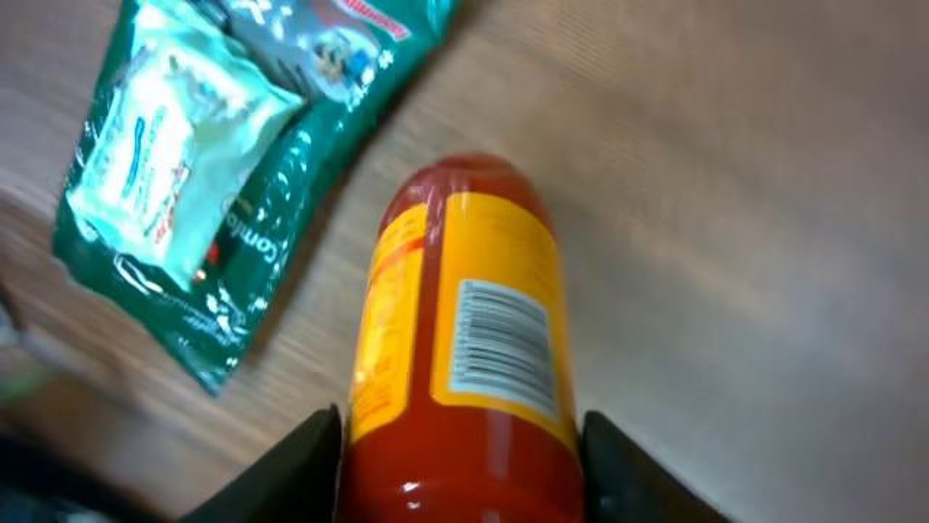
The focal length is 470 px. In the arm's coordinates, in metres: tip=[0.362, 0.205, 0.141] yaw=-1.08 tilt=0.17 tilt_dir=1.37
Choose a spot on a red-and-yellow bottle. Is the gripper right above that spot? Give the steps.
Red-and-yellow bottle: at (465, 334)
Where the gripper would land: (501, 234)
Offset right in the image: about 0.002 m
Offset up in the image: about 0.023 m (as if seen from straight overhead; perspective puts the point's pixel below the landing spot)
Image right, in the arm's axes = (cos(yaw), sin(yaw)) = (cos(-1.08), sin(-1.08)) = (0.471, -0.882)
Image up, in the arm's axes = (-sin(yaw), cos(yaw)) = (0.882, 0.471)
Move = offset right * image right + offset up * image up = 0.002 * (0.471, -0.882) + 0.023 * (0.882, 0.471) = (0.021, 0.009) m
Goal = tip + move = (0.362, 0.205) + (0.021, 0.009) = (0.383, 0.214) m
Length of the move = sqrt(0.021^2 + 0.009^2) = 0.023 m
Lined up (within 0.02 m)? 0.023 >= 0.02, so no
